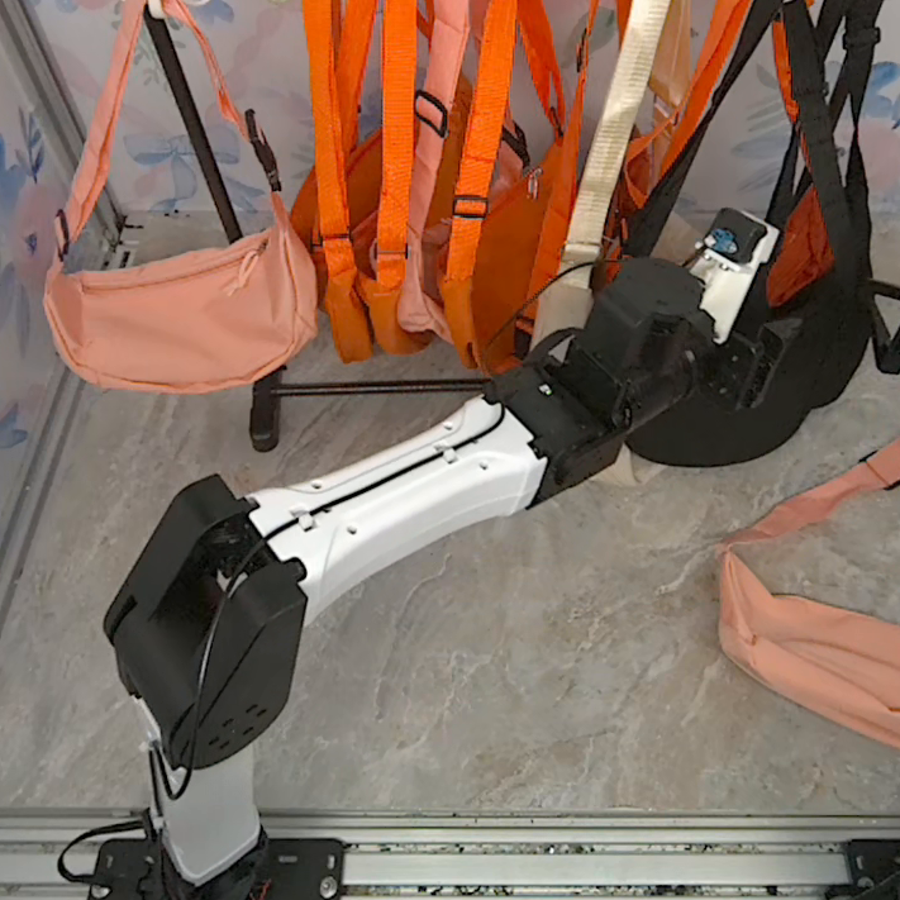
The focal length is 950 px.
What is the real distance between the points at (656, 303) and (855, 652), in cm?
44.8
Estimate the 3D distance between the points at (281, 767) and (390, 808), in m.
0.101
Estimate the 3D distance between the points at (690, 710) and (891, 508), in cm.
30.9
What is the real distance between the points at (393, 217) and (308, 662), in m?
0.419
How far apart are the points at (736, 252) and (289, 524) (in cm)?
35.6
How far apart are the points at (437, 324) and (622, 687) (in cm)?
38.1
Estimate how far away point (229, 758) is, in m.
0.506
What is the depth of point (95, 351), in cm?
90.4
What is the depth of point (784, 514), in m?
0.958
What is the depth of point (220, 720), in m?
0.463
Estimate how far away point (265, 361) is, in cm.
93.5
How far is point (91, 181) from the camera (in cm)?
80.4
